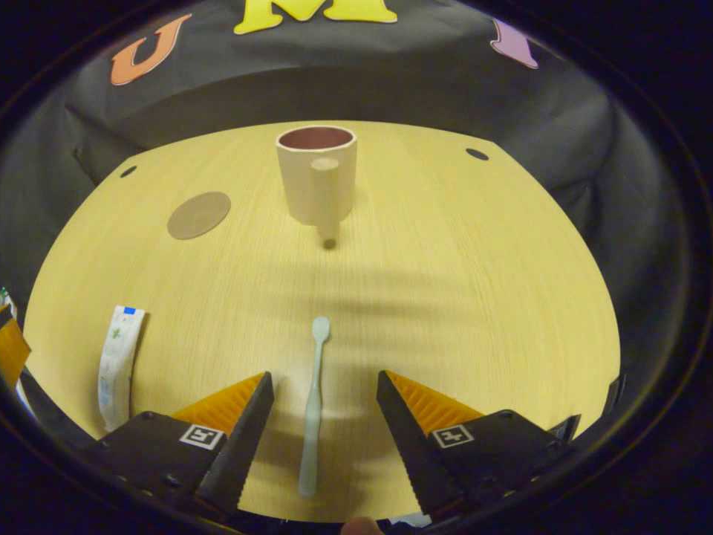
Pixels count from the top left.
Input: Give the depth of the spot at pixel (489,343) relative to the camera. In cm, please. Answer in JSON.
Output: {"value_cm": 17.6}
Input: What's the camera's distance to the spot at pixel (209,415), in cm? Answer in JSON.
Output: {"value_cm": 7.2}
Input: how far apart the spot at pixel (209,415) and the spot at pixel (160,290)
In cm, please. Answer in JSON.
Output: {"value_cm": 17.6}
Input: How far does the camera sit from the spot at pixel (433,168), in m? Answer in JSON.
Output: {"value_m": 0.333}
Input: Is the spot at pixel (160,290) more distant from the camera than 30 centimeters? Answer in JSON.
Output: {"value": false}
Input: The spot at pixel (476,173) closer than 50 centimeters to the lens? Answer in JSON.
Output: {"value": true}
